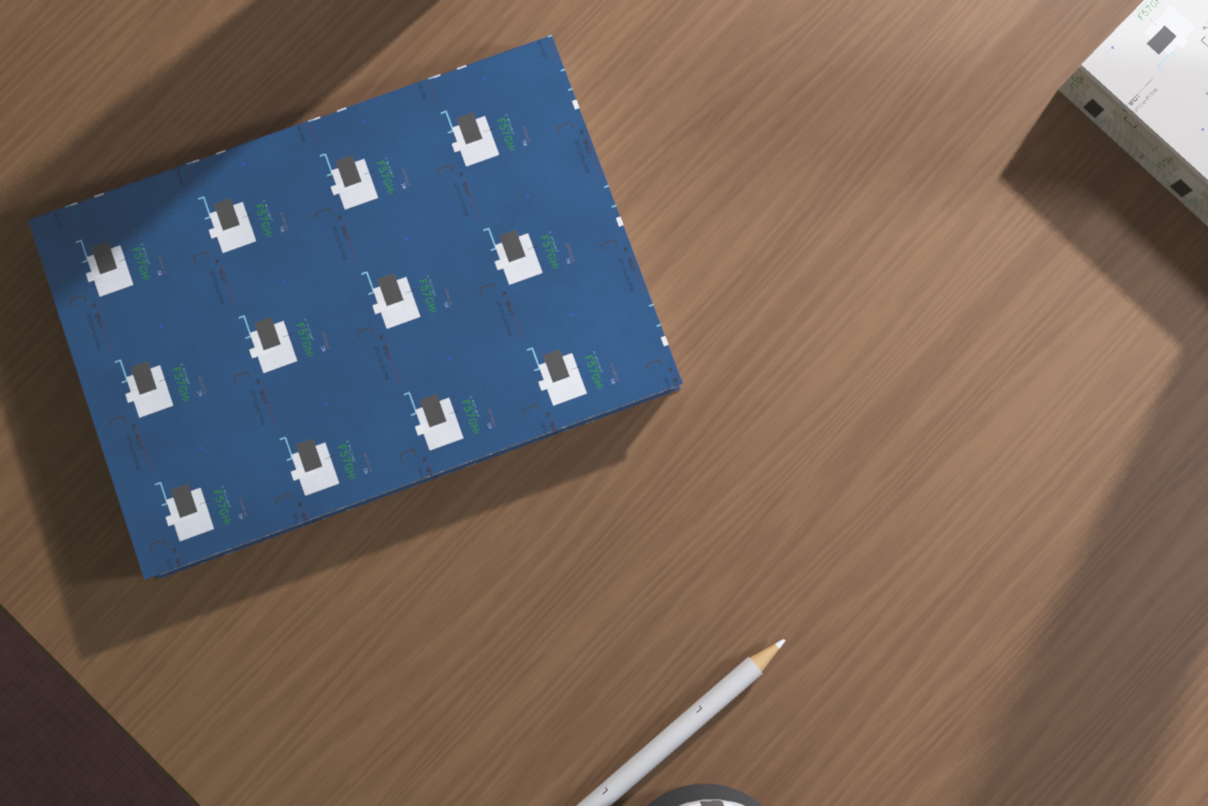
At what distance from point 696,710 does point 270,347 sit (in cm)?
23.8

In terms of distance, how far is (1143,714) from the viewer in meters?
0.58

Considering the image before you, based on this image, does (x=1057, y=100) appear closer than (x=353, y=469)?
No

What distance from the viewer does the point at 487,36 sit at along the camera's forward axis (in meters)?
0.61

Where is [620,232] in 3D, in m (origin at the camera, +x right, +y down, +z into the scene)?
(0.007, -0.074, 0.585)

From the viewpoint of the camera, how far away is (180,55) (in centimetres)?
61.5

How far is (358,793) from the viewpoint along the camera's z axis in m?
0.58

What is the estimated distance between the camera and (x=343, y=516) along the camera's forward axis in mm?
590

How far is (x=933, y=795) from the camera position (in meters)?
0.58

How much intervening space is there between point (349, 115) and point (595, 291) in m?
0.13

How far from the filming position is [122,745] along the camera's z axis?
3.920 ft

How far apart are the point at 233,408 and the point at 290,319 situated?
0.04 meters

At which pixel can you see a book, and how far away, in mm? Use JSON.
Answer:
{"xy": [352, 307], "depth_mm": 582}

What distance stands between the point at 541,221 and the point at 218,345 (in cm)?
14.8

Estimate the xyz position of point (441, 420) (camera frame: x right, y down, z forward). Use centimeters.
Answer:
(-6.9, 0.7, 57.6)

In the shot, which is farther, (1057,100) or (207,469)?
(1057,100)

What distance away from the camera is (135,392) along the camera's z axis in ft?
1.90
